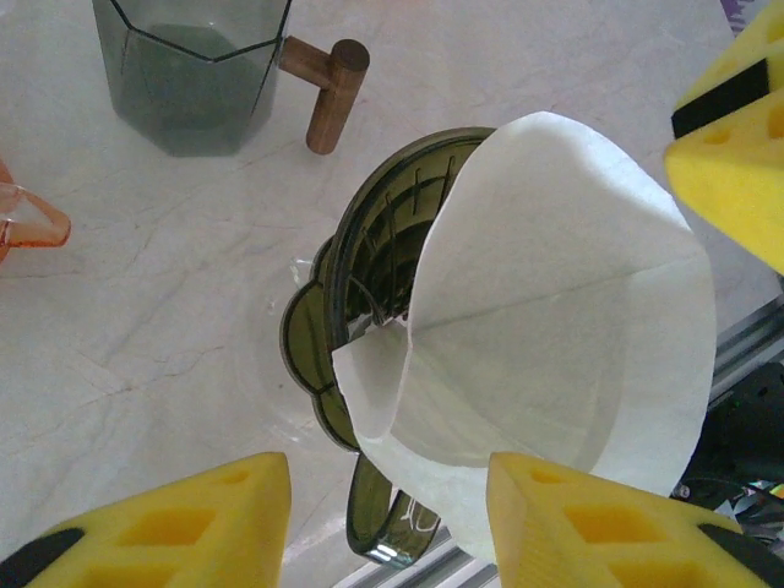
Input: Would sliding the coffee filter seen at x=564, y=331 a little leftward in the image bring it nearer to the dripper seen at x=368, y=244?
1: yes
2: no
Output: 1
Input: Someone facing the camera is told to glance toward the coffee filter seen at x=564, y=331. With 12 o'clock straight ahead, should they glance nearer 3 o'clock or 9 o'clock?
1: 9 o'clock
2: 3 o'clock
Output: 1
